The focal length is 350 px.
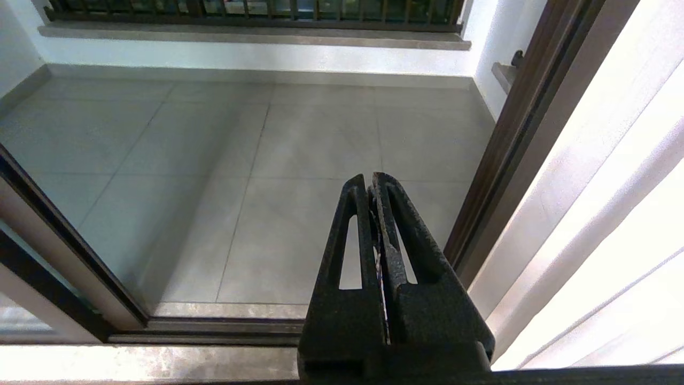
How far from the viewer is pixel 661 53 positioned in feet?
1.05

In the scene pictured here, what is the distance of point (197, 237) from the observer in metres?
1.32

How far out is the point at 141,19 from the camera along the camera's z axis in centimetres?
203.2

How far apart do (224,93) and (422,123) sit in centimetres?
109.8

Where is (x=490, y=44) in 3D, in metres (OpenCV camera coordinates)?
(0.757, -0.749, 1.746)

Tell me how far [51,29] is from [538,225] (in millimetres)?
2652

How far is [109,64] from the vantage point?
6.956ft

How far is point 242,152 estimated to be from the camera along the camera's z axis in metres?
1.62

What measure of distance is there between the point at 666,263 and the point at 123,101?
2.23 m

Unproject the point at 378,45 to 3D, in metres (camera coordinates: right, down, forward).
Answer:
(0.197, -0.793, 1.871)

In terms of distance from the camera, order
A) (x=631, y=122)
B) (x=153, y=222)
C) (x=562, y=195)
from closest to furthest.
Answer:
(x=631, y=122) < (x=562, y=195) < (x=153, y=222)

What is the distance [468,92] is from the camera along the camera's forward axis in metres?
1.96

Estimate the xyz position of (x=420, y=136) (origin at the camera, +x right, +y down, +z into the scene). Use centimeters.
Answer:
(39.0, -28.0, 171.9)

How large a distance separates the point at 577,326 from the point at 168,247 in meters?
1.28

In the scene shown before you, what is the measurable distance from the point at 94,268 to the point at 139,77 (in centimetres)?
153.0

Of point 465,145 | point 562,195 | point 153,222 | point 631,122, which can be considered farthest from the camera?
point 465,145

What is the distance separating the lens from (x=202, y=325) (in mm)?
1097

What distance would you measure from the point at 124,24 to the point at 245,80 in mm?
783

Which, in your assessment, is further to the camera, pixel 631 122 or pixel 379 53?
pixel 379 53

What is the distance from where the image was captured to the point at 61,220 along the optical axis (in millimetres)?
790

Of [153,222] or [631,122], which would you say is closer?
[631,122]

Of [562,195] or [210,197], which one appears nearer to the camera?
[562,195]

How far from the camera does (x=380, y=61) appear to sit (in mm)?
1945
